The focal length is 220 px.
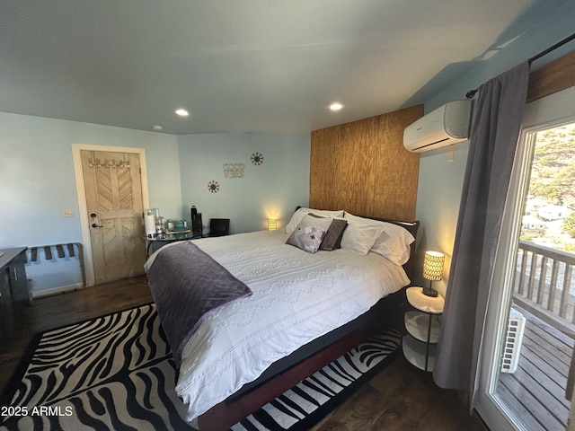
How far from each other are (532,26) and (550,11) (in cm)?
11

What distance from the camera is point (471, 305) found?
1455 millimetres

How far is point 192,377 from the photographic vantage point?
1.06 m

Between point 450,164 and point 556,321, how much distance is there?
1.23 meters

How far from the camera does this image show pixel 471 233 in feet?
4.62

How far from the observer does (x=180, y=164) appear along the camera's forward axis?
12.6 ft

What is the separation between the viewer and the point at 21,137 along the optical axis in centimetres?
266

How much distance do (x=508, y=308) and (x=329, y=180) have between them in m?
2.44

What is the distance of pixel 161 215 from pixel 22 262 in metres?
1.61

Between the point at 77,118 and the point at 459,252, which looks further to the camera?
the point at 77,118

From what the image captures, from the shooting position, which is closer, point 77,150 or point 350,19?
point 350,19

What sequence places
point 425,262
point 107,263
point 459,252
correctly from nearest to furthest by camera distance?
point 459,252
point 425,262
point 107,263

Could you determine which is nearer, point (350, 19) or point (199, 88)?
point (350, 19)

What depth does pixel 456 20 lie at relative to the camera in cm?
112

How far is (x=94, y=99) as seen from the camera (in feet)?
7.14

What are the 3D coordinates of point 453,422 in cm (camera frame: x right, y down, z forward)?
(105, 131, 139)

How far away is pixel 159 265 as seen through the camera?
220 centimetres

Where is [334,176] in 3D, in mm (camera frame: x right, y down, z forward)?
(711, -589, 3309)

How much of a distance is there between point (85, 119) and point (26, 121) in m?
0.58

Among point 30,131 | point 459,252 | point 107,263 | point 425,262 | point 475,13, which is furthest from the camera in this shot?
point 107,263

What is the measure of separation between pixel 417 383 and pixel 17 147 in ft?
15.9

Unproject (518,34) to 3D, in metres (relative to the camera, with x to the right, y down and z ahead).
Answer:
(1.30, -1.01, 1.23)

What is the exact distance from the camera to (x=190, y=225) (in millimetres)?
3957
